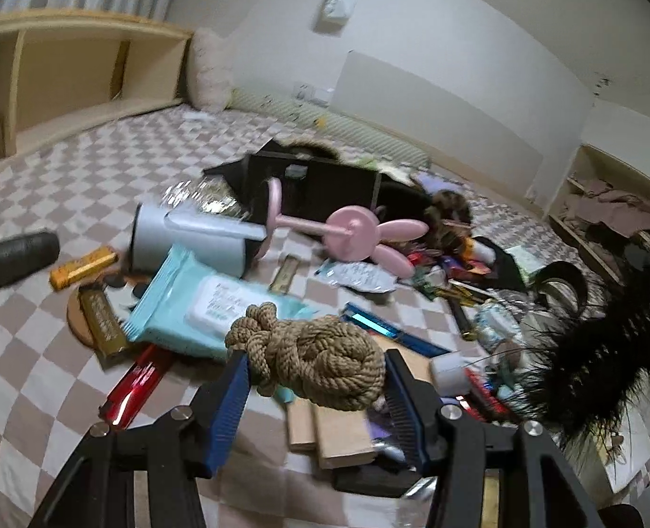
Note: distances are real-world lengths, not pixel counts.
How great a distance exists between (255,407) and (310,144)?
502 millimetres

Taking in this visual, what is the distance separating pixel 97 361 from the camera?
155 mm

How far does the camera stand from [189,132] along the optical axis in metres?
0.63

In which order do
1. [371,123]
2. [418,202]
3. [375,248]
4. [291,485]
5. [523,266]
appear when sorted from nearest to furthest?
[291,485] < [375,248] < [418,202] < [523,266] < [371,123]

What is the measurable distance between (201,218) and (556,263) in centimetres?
73.7

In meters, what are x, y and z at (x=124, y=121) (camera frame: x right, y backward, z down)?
(-0.509, -0.557, -0.380)

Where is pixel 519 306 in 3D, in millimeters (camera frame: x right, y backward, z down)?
(302, -374, 60)

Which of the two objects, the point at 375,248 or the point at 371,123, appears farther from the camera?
the point at 371,123

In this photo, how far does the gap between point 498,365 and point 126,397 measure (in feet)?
1.19

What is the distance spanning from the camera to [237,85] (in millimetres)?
1079

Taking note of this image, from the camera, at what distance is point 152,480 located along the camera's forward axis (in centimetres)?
4.3

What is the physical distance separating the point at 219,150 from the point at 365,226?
42.2cm

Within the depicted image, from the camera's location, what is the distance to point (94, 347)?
0.525 feet

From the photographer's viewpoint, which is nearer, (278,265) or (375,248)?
(278,265)

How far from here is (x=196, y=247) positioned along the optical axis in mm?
252

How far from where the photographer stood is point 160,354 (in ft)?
0.60

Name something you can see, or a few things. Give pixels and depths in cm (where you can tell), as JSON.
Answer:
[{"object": "checkered bedcover", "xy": [8, 383]}, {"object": "wipes pack", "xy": [202, 308], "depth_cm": 19.6}]

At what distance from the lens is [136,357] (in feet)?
0.57
